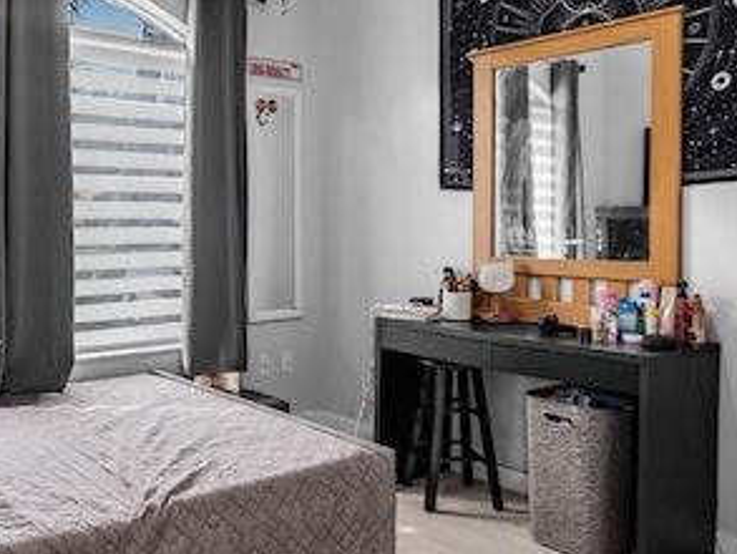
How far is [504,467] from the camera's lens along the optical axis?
3647 mm

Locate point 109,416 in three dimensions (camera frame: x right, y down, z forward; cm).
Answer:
(-96, 52, 280)

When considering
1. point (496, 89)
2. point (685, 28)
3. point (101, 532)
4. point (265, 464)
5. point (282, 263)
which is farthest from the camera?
point (282, 263)

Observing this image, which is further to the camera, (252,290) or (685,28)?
(252,290)

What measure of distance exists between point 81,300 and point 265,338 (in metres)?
1.07

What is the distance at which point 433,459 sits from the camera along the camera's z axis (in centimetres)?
329

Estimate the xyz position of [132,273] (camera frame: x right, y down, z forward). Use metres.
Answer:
(-1.11, -0.01, 3.54)

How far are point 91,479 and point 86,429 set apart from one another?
0.51 metres

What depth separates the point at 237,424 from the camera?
2767mm

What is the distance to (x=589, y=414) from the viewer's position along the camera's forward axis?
288 centimetres

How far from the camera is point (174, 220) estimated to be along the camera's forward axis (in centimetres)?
367

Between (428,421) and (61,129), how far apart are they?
2.00m

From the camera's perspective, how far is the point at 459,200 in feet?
12.1

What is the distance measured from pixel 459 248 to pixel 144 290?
57.9 inches

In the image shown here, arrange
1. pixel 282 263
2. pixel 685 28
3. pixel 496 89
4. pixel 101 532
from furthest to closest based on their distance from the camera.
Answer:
pixel 282 263 → pixel 496 89 → pixel 685 28 → pixel 101 532

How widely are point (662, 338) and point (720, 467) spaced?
522mm

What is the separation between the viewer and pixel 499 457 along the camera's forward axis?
12.0 feet

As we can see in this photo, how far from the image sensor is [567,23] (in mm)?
3250

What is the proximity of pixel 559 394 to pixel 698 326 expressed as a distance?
0.52 metres

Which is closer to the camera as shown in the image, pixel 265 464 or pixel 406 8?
pixel 265 464

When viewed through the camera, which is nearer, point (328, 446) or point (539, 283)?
point (328, 446)

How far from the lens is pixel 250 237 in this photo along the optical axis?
13.3 feet

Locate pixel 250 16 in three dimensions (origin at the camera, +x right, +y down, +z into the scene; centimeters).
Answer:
(-61, -135, 391)
